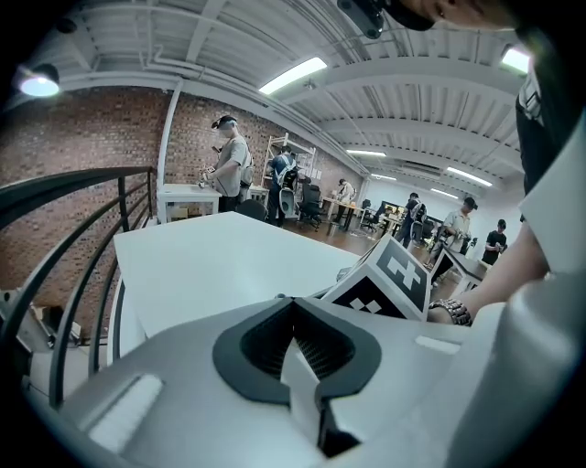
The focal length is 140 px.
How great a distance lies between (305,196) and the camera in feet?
10.792

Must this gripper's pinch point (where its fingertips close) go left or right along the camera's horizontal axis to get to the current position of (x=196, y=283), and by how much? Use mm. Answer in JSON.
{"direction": "left", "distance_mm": 216}

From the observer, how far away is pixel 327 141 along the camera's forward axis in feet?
12.495

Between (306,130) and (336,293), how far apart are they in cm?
453.0

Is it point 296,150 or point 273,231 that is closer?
point 273,231

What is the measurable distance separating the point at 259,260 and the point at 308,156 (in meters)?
3.671

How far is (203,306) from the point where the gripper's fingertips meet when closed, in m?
0.214

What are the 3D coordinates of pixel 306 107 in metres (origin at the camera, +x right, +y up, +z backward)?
(0.308, 3.144, -2.746)

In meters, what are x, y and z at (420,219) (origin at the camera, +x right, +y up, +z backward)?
(2.773, 0.287, -2.401)

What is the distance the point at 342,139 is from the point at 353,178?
176.0 cm

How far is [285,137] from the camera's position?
8.300 feet

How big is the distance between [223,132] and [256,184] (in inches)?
75.70

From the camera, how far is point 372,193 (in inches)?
197.33

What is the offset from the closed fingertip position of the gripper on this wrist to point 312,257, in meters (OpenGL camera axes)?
(0.058, -0.033, -0.372)

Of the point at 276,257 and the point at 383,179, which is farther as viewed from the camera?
the point at 383,179

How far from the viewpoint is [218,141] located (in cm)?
220.0

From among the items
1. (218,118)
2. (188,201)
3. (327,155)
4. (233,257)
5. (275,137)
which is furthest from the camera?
(327,155)

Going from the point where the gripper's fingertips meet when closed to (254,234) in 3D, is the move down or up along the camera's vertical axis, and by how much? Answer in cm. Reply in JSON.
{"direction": "up", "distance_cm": 4.7}

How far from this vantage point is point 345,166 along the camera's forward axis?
496.9 centimetres

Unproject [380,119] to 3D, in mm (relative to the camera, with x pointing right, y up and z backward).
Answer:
(1947, 2569, -2287)

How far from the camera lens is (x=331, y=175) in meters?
4.839

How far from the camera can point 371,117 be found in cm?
242.5

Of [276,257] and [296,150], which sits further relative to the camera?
[296,150]

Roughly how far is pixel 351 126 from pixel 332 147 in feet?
4.625

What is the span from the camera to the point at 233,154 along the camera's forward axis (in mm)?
1234

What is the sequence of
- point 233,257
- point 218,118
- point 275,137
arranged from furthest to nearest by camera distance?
point 275,137 > point 218,118 > point 233,257

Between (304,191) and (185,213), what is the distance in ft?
8.394
